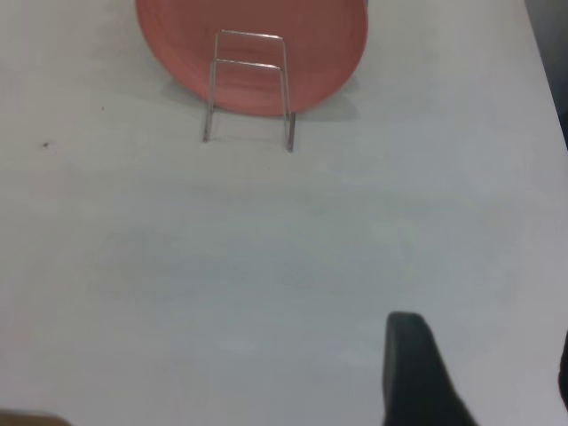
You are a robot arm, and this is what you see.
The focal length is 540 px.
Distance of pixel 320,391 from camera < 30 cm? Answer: no
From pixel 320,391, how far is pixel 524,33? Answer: 48.9 cm
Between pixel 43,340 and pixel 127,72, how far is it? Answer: 29.3 cm
